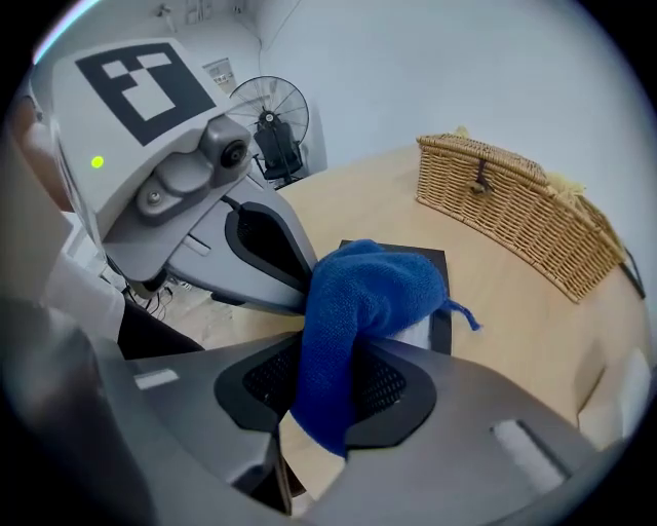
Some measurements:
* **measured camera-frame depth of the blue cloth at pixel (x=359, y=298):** 9 cm
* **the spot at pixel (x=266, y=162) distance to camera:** 181 cm
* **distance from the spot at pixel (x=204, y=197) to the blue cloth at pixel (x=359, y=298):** 10 cm
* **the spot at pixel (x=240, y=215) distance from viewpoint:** 9 cm
